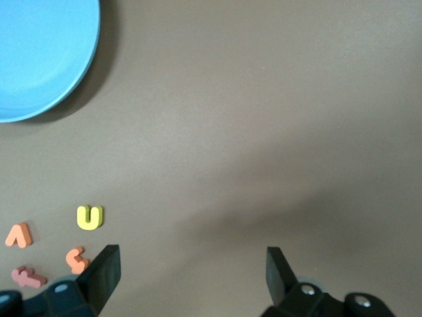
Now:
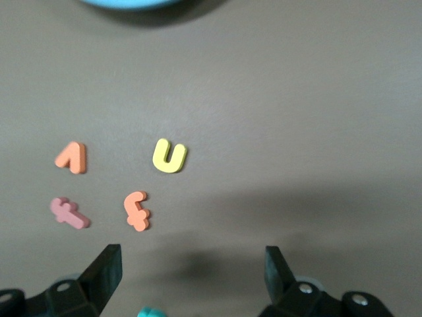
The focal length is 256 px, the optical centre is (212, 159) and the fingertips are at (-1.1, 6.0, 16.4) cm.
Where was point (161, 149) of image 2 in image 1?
[81, 214]
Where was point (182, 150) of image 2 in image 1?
[96, 211]
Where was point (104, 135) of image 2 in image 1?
[38, 212]
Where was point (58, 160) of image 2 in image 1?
[7, 241]
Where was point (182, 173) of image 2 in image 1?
[103, 226]
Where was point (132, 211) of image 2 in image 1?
[74, 264]
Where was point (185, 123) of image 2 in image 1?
[96, 189]
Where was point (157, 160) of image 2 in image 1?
[81, 222]
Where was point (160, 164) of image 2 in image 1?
[84, 224]
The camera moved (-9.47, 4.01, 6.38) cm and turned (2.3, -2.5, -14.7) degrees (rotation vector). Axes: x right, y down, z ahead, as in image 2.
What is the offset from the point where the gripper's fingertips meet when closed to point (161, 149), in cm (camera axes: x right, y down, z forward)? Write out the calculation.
Same point in image 1: (81, 214)
Lens distortion: small
Corrected for the turn = (81, 214) rotated by (-2.3, 2.5, 14.7) degrees = (83, 190)
Disparity in x = 83 - 161 = -78 px
Pixels from centre = 83 - 212 = -129 px
Depth = (focal length * move right - pixels from centre * move ahead) / disparity = (256 * (-9.47) - (-129) * 6.38) / (-78) = (-2424.32 - (-823.02)) / (-78) = -1601.3 / (-78) = 20.5 cm
Right of the camera = (x - centre x) * depth / focal length = (161 - 212) * 20.5 / 256 = -4.1 cm
Down from the camera = (y - centre y) * depth / focal length = (149 - 159) * 20.5 / 256 = -0.8 cm
Offset = (right, down, depth) - fingertips = (-4.1, -0.8, 20.5) - (-1.1, 6.0, 16.4) = (-3.0, -6.8, 4.1) cm
Between the fingers? no
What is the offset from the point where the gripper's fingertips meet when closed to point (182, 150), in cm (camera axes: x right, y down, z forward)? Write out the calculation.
Same point in image 1: (96, 211)
Lens distortion: small
Corrected for the turn = (96, 211) rotated by (-2.3, 2.5, 14.7) degrees = (98, 191)
Disparity in x = 98 - 182 = -84 px
Pixels from centre = 98 - 212 = -114 px
Depth = (focal length * move right - pixels from centre * move ahead) / disparity = (256 * (-9.47) - (-114) * 6.38) / (-84) = (-2424.32 - (-727.32)) / (-84) = -1697 / (-84) = 20.2 cm
Right of the camera = (x - centre x) * depth / focal length = (182 - 212) * 20.2 / 256 = -2.4 cm
Down from the camera = (y - centre y) * depth / focal length = (150 - 159) * 20.2 / 256 = -0.7 cm
Offset = (right, down, depth) - fingertips = (-2.4, -0.7, 20.2) - (-1.1, 6.0, 16.4) = (-1.3, -6.7, 3.8) cm
Between the fingers? no
